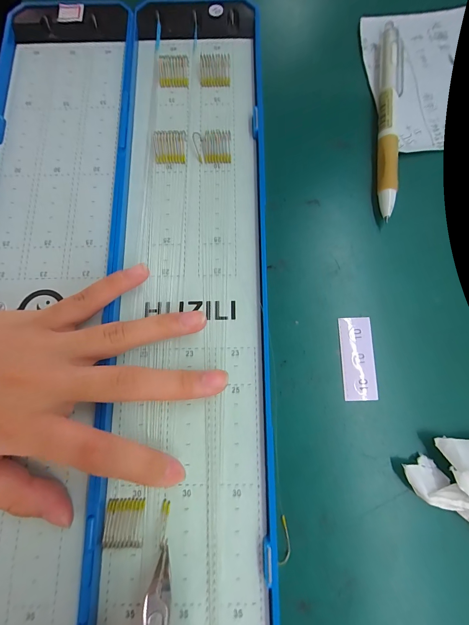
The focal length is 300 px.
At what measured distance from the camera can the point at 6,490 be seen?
137mm

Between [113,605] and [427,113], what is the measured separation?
1.100ft

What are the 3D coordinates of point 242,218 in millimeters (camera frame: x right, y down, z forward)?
(5, -58, 182)

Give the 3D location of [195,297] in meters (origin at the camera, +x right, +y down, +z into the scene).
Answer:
(-0.022, -0.009, 0.172)

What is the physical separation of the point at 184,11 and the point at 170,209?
0.149 m

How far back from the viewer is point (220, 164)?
0.188 m

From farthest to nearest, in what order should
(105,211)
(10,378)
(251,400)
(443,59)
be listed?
1. (443,59)
2. (105,211)
3. (251,400)
4. (10,378)

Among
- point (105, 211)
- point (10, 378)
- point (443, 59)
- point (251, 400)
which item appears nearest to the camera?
point (10, 378)

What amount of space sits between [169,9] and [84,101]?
9.0 cm

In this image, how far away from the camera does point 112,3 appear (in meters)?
0.212

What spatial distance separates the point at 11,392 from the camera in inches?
5.09

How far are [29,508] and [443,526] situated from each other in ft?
0.681

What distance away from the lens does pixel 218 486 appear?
0.152 meters

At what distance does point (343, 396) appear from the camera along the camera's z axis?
16.4 centimetres

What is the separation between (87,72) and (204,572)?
0.314m

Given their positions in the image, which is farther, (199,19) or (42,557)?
(199,19)

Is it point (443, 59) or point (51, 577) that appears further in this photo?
point (443, 59)

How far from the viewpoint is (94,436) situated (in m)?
0.124

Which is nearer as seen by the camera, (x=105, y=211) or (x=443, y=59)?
(x=105, y=211)

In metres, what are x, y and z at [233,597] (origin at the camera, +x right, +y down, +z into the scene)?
(-0.001, 0.136, 0.142)

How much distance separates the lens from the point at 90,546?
14.0 cm

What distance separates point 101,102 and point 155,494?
24.5 centimetres

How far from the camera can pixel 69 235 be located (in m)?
0.181
